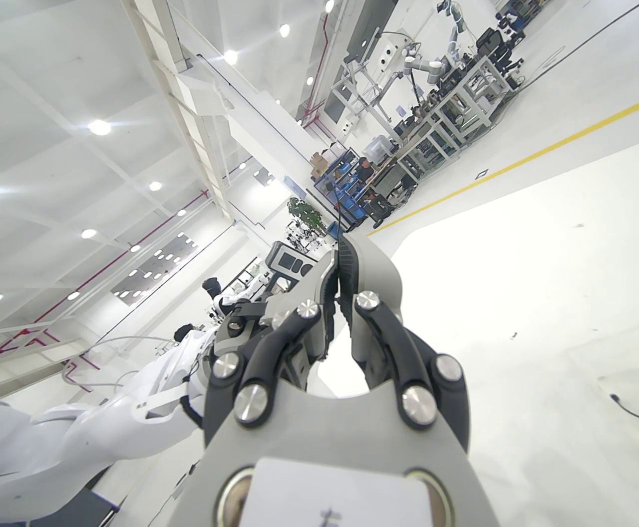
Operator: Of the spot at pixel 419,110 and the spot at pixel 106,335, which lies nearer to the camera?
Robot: The spot at pixel 419,110
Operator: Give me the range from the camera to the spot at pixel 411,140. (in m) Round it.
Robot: 4.1 m
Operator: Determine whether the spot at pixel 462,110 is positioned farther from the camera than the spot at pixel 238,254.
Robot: No
